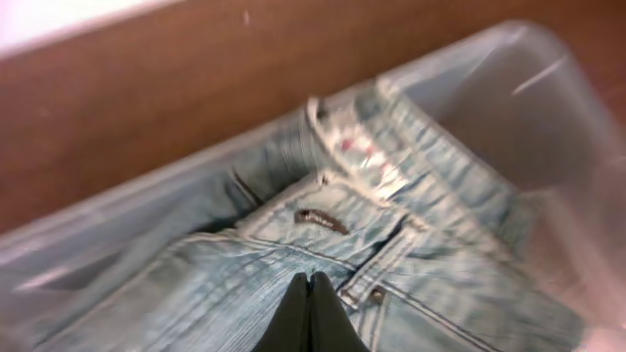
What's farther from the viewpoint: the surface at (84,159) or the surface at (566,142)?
It's the surface at (566,142).
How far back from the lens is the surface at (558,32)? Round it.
Approximately 0.36 m.
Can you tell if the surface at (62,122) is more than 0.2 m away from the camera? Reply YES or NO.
YES
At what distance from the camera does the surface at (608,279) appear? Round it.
Around 0.29 m.
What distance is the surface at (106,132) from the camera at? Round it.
The depth is 0.26 m.
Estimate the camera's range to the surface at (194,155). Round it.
It's roughly 0.27 m from the lens.
